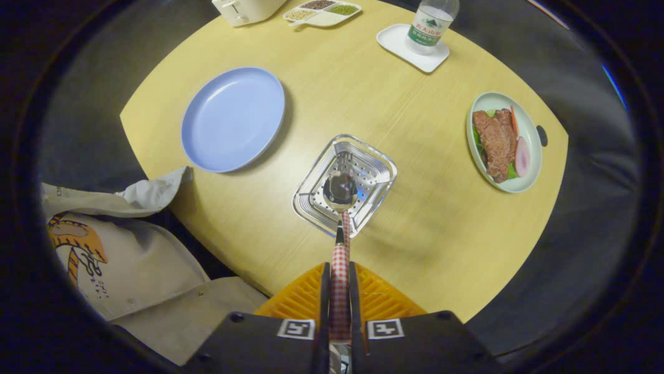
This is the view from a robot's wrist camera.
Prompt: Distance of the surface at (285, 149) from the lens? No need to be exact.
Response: Close to 31 cm.

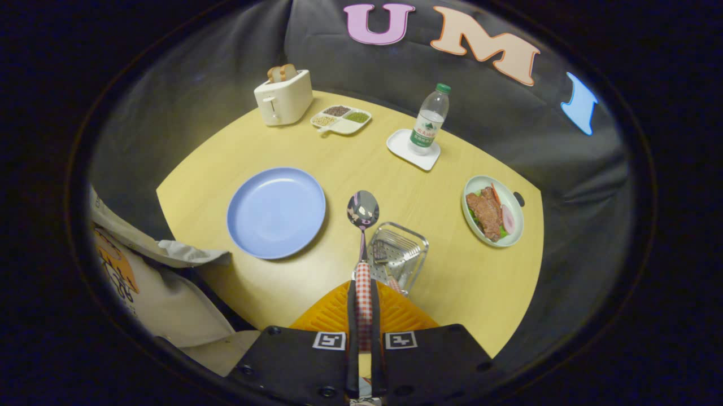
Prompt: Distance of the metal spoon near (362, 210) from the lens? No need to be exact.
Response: Close to 20 cm.

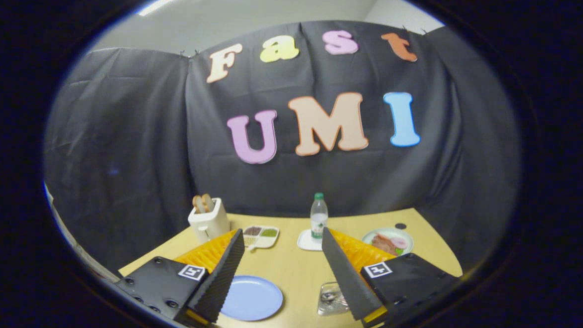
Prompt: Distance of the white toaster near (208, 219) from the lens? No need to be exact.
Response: Close to 50 cm.

